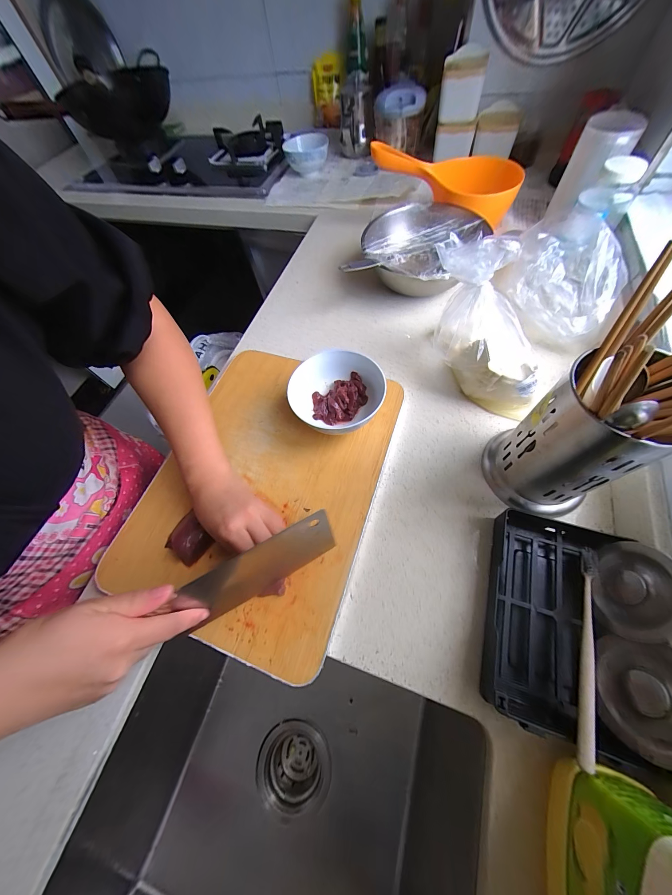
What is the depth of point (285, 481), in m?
0.378
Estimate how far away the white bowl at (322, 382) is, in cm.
39.4
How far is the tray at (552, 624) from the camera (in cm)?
28.4
